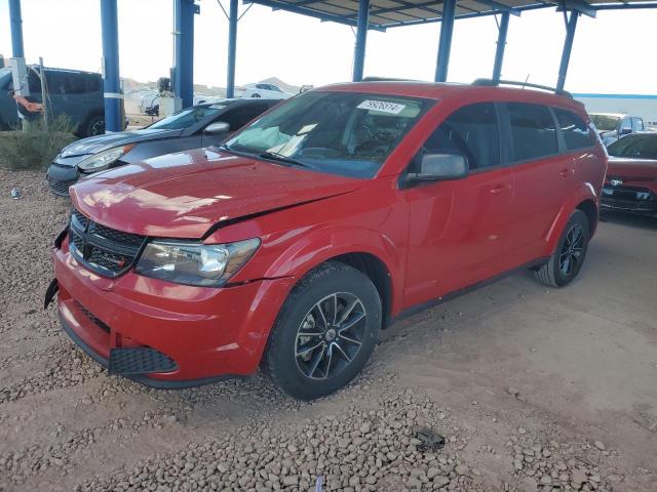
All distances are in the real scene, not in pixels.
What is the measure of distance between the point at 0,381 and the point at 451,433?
2.49m

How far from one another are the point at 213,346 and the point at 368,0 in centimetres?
1432

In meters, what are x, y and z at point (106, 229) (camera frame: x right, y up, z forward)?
(-1.13, 0.09, 2.65)

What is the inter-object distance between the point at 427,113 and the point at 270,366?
72.3 inches

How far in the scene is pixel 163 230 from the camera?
7.88ft

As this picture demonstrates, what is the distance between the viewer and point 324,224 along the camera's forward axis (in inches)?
106

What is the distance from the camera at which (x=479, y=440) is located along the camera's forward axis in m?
2.70

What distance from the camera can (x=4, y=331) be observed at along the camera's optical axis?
11.4 ft

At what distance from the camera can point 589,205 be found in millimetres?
5023

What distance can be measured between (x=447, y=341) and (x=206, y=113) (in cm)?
497

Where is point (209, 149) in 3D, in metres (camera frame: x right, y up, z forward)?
(-0.88, 0.72, 3.88)

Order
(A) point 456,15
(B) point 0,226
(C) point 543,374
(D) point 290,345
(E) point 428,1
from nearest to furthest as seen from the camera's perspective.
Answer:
(D) point 290,345, (C) point 543,374, (B) point 0,226, (E) point 428,1, (A) point 456,15

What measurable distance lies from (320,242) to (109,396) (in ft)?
4.78

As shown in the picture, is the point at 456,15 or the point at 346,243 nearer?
the point at 346,243

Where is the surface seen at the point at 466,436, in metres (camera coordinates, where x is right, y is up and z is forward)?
(0.72, -0.99, 2.72)

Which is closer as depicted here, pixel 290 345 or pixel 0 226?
pixel 290 345

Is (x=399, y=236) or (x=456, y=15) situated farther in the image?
(x=456, y=15)

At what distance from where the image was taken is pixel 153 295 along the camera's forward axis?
2379 millimetres

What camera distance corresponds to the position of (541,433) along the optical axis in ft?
9.17

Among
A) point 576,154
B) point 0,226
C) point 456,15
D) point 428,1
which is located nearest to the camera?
point 576,154

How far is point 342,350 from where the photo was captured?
2.97 metres

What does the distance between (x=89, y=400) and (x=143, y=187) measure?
46.8 inches

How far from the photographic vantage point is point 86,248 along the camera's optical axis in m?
2.74
